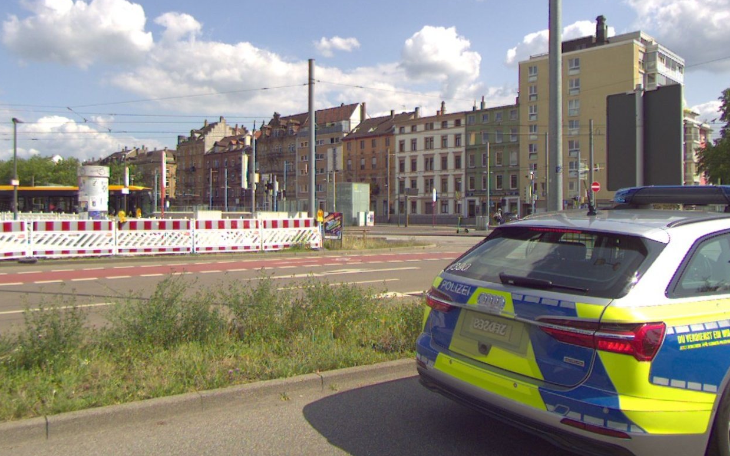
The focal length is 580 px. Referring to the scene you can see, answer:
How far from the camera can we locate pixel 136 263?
1390cm

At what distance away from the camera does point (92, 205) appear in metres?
20.2

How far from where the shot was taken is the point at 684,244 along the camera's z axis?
135 inches

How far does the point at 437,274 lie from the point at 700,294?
1464 millimetres

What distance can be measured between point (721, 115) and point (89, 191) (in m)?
80.9

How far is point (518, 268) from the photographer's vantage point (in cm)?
373

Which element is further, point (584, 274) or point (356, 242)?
point (356, 242)

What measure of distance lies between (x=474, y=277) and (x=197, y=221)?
14.3m

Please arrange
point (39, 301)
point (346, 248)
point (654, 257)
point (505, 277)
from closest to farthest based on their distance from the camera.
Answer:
point (654, 257) < point (505, 277) < point (39, 301) < point (346, 248)

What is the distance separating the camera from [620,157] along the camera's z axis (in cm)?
1005

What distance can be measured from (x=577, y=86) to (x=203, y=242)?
244 ft

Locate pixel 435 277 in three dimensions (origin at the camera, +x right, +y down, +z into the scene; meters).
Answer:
(0.45, 0.31, 3.86)

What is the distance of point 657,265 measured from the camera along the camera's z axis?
325 cm

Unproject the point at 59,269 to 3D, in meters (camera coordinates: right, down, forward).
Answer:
(-6.77, 0.88, 12.37)

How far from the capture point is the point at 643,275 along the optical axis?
10.5ft

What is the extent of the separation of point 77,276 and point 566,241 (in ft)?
34.7

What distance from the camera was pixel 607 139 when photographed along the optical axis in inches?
404

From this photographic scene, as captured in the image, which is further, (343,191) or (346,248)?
(343,191)

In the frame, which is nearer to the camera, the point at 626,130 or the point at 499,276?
the point at 499,276

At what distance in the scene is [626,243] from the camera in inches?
139

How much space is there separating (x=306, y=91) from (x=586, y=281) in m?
20.2

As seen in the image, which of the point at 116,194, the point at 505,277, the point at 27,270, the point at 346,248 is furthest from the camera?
the point at 116,194

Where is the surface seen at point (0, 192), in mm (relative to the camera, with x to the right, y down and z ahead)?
(-24617, -2292, 37247)
